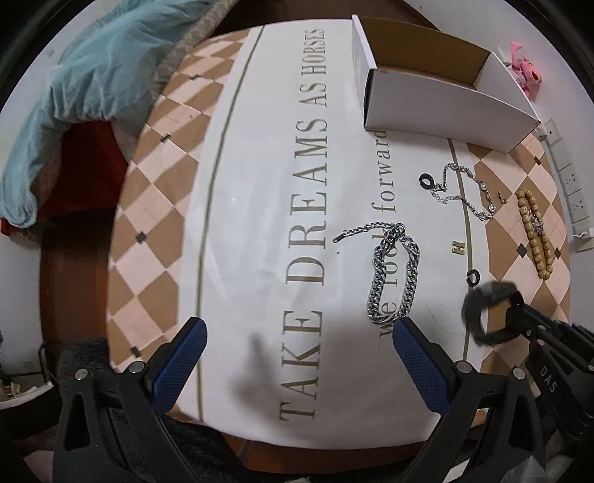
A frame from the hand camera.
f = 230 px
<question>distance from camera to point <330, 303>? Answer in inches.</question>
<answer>Close to 6.4 in.</answer>
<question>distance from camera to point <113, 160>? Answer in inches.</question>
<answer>Close to 12.6 in.</answer>
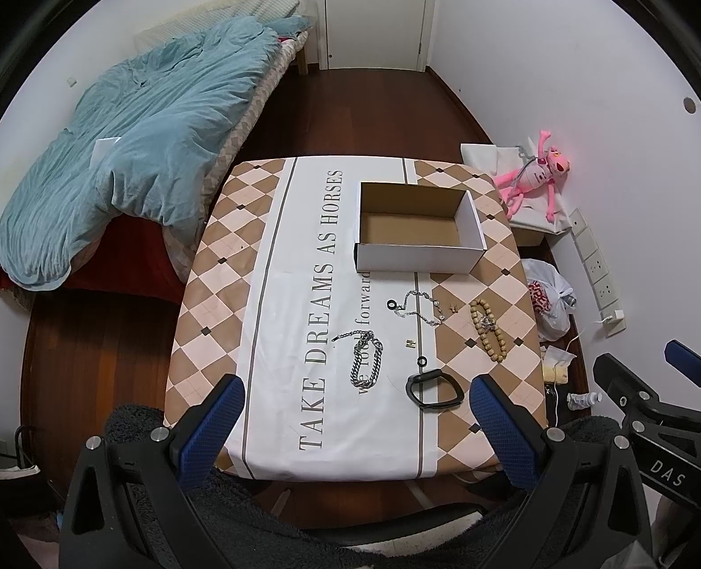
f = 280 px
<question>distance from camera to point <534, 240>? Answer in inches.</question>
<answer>Close to 33.7 in.</answer>
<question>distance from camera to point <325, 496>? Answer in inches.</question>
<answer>Close to 23.6 in.</answer>
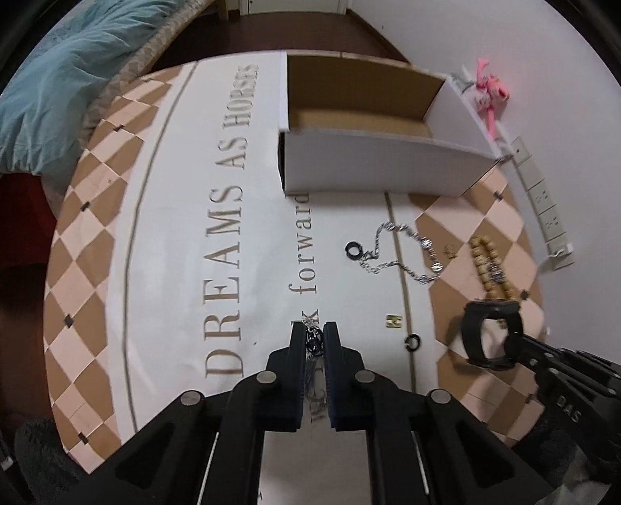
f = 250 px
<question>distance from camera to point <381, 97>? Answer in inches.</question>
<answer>Close to 10.1 in.</answer>
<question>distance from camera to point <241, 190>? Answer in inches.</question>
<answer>Close to 8.3 in.</answer>
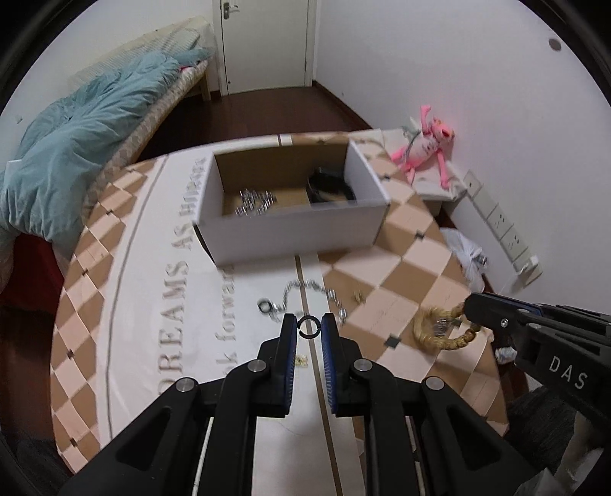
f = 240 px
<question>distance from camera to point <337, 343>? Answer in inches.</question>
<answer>Close to 3.7 in.</answer>
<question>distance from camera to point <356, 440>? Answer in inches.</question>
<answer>Close to 6.0 in.</answer>
